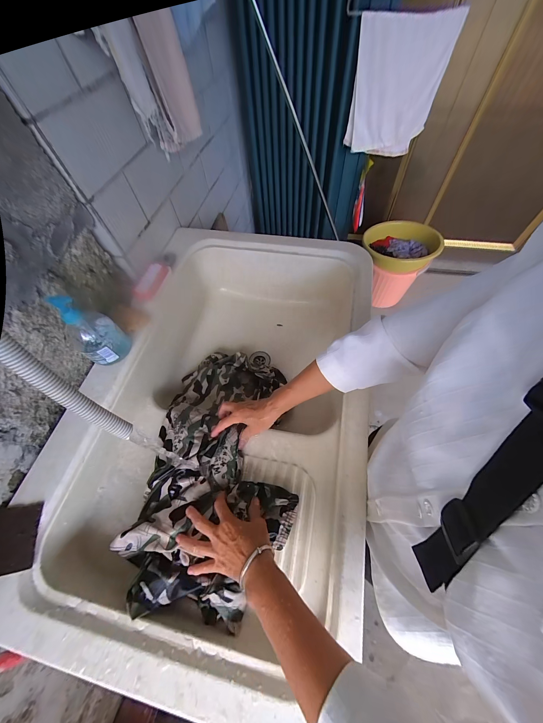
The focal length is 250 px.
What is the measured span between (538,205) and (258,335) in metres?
1.635

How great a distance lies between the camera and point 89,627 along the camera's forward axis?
33.9cm

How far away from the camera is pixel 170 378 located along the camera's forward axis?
684 mm

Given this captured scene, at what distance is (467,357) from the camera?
0.201 meters

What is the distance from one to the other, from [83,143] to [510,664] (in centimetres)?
101.5

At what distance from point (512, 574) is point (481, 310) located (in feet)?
0.579

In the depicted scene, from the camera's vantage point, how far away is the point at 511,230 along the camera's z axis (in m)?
1.375

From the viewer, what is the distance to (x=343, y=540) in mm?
365

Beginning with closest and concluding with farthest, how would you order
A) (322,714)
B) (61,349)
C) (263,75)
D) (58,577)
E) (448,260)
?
1. (322,714)
2. (58,577)
3. (61,349)
4. (263,75)
5. (448,260)

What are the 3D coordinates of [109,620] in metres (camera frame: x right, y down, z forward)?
(-0.226, 0.360, 0.344)

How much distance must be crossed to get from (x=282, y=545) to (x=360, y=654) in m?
0.144

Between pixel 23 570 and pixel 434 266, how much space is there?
211.3 centimetres

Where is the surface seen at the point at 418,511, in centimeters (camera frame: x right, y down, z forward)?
(14.2, 14.5, 23.8)

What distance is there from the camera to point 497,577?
15.1cm

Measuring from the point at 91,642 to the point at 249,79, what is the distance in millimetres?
1394

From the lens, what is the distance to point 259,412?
45.7 cm

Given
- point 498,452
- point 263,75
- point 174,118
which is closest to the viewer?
point 498,452

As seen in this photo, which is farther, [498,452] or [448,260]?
[448,260]

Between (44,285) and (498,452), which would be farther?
(44,285)

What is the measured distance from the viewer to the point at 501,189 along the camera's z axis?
119.5 centimetres

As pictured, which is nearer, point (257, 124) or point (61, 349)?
point (61, 349)

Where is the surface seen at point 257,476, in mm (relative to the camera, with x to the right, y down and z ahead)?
(-26, 210, 452)

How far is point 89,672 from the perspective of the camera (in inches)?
12.47
